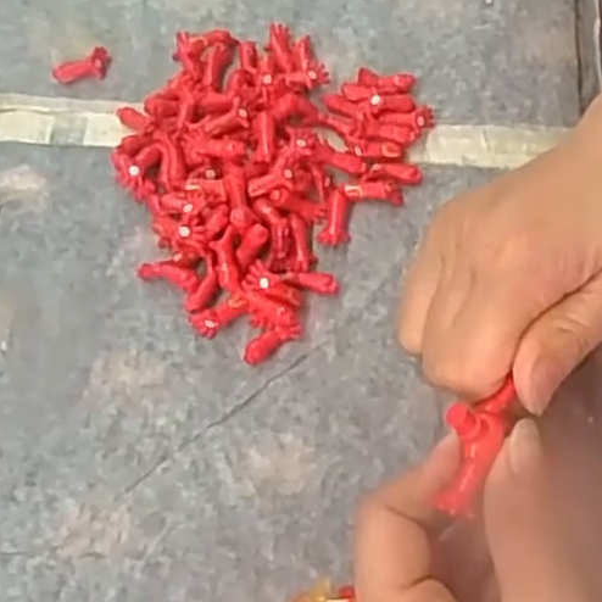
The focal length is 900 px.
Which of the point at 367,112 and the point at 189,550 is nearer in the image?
the point at 189,550

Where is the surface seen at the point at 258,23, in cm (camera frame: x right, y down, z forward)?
(-1.7, -11.4, 36.2)

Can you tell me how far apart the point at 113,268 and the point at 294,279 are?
0.066 m

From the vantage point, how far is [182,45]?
1.151ft

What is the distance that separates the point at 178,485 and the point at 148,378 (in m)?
0.038

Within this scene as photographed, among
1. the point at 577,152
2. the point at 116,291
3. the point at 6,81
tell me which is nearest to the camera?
the point at 577,152

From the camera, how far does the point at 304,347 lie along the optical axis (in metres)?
0.316

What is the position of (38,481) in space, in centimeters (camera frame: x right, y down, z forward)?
(-8.6, 5.8, 30.3)

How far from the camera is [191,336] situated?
12.50 inches

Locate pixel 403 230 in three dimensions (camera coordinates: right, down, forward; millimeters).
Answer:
(38, -26, 331)

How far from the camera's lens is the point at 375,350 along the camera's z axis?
315mm

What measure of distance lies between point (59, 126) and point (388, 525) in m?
0.203

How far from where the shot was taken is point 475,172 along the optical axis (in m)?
0.337

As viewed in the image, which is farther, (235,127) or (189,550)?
(235,127)

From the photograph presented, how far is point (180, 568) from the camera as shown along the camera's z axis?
0.959ft

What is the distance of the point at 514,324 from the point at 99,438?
0.469ft

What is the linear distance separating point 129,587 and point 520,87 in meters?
0.231

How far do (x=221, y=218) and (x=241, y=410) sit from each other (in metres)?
0.067

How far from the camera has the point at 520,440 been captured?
0.832 ft

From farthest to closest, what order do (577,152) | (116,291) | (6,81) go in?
(6,81)
(116,291)
(577,152)

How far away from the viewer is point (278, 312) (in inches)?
12.21

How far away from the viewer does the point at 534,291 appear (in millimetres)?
258
